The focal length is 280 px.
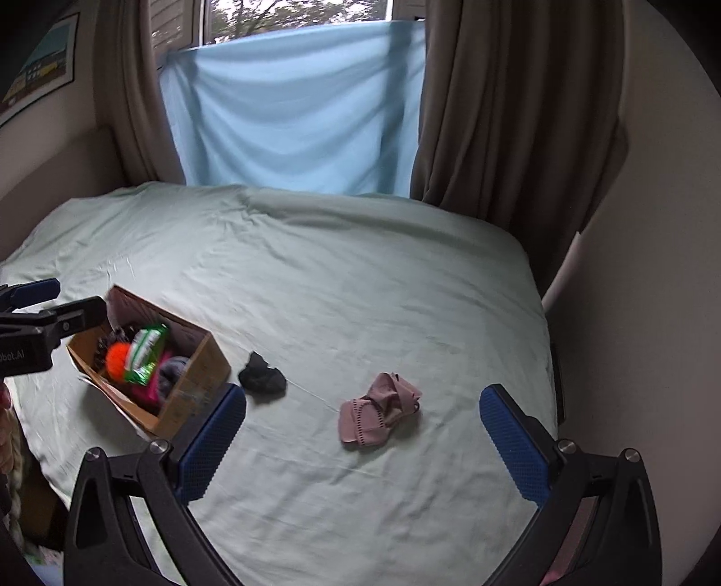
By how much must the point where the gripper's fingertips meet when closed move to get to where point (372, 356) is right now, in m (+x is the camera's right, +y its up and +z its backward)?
(0.019, -0.041, -0.310)

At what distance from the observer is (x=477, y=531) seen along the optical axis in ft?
0.803

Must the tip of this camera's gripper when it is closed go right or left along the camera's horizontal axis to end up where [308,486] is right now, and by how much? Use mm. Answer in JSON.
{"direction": "left", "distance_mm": 67}

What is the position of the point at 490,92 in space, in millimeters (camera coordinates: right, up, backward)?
(323, 533, -473)

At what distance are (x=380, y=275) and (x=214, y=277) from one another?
14.44 inches

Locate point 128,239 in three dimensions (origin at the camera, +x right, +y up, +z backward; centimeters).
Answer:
(-78.8, 23.2, -67.6)

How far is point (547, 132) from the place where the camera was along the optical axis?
1.677ft

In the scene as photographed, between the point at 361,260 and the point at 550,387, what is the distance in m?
0.461

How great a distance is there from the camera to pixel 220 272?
0.566 m

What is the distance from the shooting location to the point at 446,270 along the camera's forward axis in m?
0.578

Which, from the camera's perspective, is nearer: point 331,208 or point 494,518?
point 494,518

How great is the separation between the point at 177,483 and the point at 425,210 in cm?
72.0

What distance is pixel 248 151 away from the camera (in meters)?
0.976

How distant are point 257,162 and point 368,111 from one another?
1.722 feet

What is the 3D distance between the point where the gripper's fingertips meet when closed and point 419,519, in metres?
0.275

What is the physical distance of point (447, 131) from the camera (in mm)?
568

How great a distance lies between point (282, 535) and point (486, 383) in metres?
0.372

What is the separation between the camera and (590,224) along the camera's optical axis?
1.781ft

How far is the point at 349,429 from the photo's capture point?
1.125 feet

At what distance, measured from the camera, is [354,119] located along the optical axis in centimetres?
80.7

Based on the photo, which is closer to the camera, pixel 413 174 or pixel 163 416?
pixel 163 416

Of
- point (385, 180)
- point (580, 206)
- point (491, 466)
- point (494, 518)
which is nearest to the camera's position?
point (494, 518)

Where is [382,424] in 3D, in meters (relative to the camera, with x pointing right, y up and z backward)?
(0.029, -0.152, -0.340)

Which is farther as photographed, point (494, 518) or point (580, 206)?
point (580, 206)

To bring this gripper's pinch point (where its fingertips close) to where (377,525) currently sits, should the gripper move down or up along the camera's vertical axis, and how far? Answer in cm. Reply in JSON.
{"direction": "down", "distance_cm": 22.9}

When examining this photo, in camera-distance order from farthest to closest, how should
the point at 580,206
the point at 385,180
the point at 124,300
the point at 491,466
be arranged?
the point at 385,180
the point at 580,206
the point at 124,300
the point at 491,466

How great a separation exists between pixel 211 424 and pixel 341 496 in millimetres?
288
